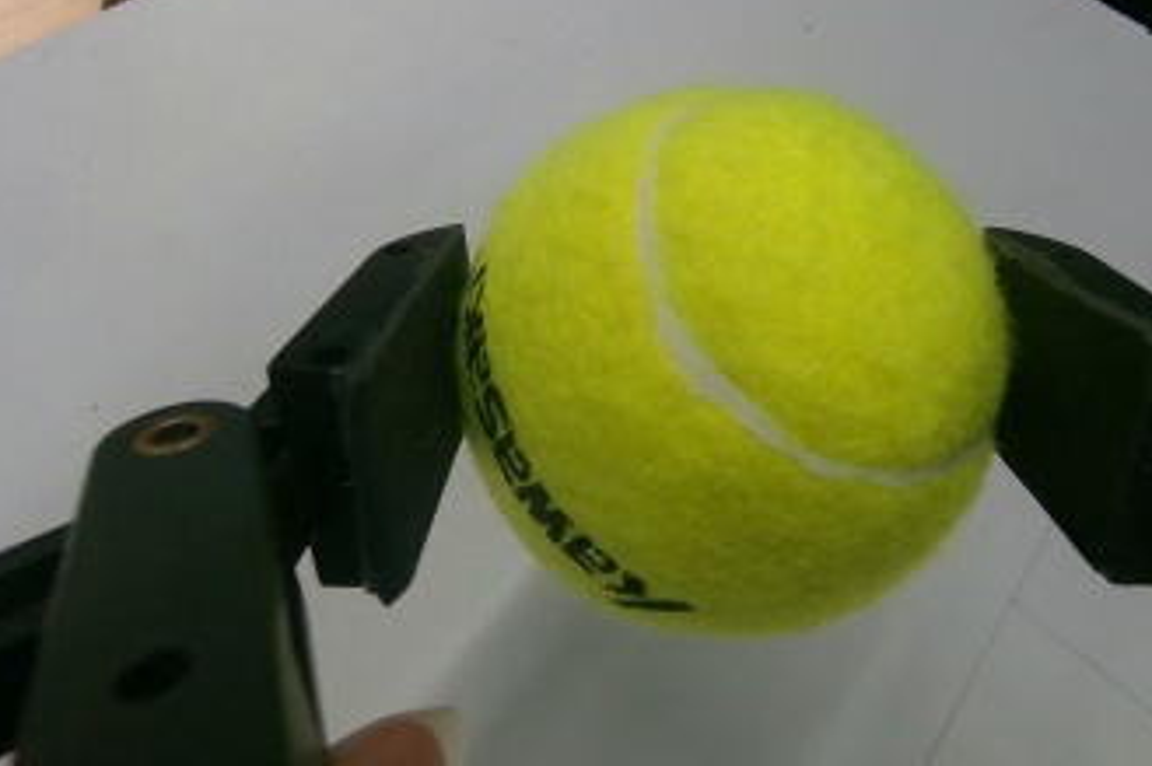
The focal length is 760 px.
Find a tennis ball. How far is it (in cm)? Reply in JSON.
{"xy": [730, 355], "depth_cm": 7.7}
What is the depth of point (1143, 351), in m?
0.078
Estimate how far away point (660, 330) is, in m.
0.078
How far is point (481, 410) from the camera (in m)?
0.092
